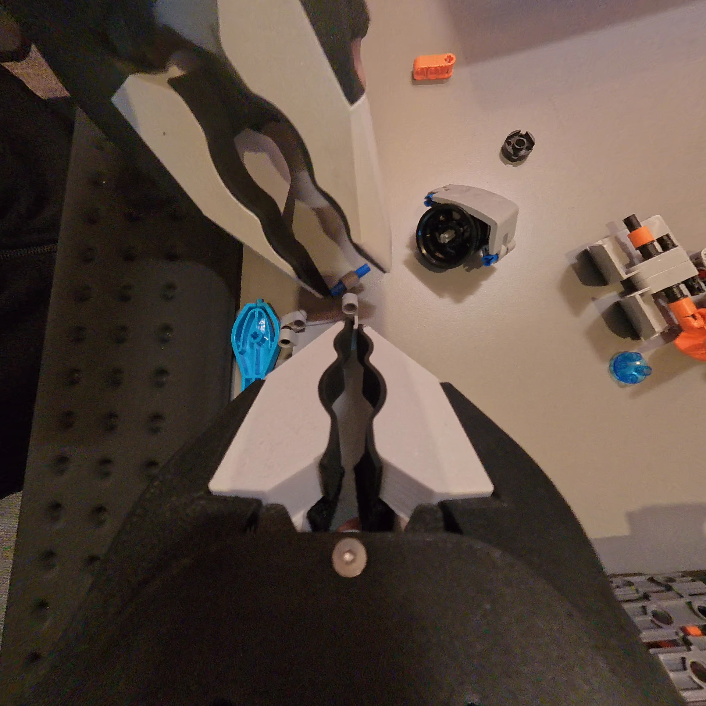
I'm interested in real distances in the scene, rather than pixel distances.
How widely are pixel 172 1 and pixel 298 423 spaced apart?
0.133m

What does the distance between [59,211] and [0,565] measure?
1282 millimetres

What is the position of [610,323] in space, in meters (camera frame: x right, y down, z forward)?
(0.134, -0.016, 0.155)

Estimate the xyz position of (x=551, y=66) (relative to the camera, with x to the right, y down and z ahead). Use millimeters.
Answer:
(117, -169, 175)

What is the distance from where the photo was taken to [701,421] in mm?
146

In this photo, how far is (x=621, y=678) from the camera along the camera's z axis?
0.126ft

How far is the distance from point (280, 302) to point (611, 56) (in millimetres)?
241

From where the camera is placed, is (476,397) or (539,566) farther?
(476,397)

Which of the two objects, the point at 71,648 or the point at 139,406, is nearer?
the point at 71,648

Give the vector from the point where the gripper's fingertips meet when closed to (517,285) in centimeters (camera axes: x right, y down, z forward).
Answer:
(8.9, -2.2, 0.8)

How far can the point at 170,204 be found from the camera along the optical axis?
0.157 m

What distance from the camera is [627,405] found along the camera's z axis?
0.489 feet

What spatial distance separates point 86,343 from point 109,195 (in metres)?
0.081

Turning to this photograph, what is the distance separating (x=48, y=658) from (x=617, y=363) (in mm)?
299

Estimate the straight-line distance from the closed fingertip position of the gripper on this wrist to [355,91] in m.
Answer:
0.090

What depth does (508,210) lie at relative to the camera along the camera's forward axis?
0.133m

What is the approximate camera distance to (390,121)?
0.178 m

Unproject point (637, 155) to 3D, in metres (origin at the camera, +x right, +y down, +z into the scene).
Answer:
(0.158, -0.110, 0.164)

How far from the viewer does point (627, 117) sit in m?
0.168

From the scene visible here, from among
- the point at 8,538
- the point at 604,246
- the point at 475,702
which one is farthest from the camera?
the point at 8,538

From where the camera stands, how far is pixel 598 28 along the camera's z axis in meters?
0.176

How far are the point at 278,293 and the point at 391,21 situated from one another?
186mm

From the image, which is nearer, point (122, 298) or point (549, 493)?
point (549, 493)

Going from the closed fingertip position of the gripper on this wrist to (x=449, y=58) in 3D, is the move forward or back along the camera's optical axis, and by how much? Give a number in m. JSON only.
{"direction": "forward", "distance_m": 0.020}

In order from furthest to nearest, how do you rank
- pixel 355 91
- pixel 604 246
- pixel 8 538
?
1. pixel 8 538
2. pixel 604 246
3. pixel 355 91

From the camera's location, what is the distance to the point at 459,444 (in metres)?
0.074

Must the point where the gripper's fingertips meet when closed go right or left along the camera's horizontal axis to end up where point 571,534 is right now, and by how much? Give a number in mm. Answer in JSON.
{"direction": "right", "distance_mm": 41}
